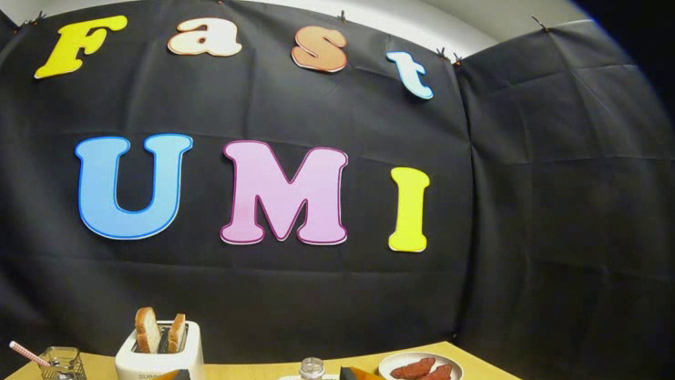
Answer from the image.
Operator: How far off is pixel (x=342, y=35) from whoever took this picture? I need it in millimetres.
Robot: 1032 mm.
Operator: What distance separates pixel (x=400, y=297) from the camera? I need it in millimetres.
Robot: 880 mm.
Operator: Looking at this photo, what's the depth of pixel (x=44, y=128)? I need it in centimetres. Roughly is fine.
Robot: 49 cm.
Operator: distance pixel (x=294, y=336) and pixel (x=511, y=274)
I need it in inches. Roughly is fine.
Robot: 33 in.
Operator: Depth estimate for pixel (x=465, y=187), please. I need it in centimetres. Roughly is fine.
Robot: 114 cm.
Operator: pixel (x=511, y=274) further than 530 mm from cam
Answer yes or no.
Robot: Yes.
